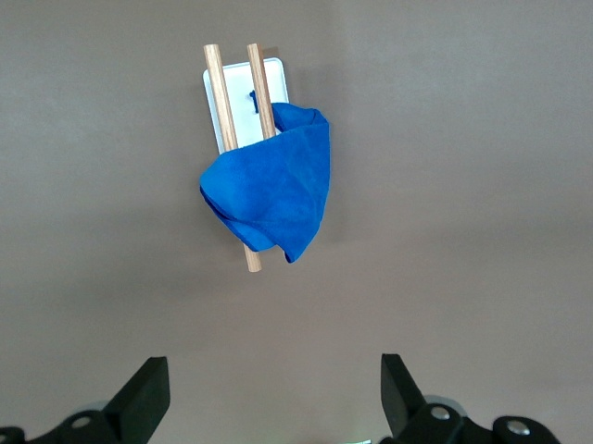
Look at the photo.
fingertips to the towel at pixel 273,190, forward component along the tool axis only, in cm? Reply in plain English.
The towel at pixel 273,190 is 23.8 cm ahead.

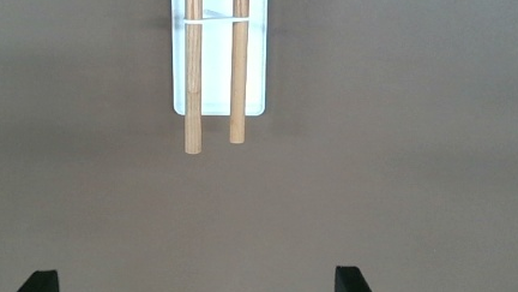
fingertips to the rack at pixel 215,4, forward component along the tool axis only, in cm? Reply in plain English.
The rack at pixel 215,4 is 36.2 cm ahead.

